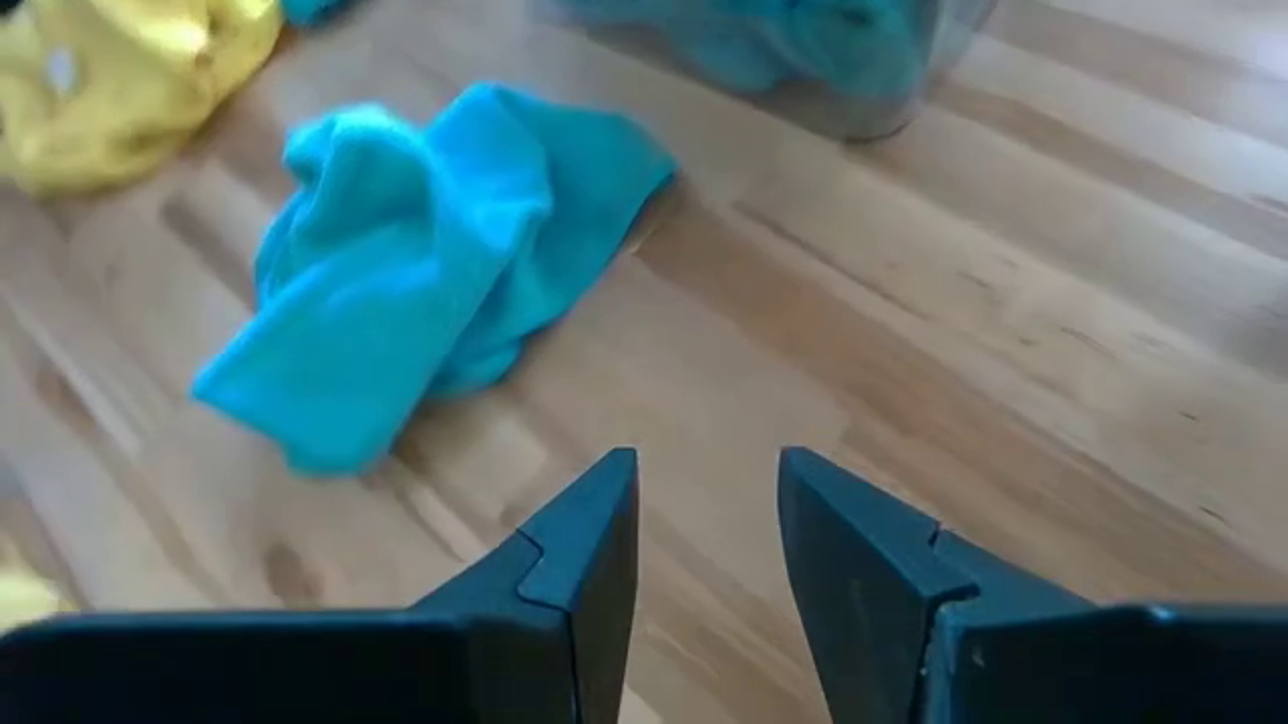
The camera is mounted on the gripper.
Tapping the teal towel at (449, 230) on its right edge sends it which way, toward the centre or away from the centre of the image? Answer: away from the centre
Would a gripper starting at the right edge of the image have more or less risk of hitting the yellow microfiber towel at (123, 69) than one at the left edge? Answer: less
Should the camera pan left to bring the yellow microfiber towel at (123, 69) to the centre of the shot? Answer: yes
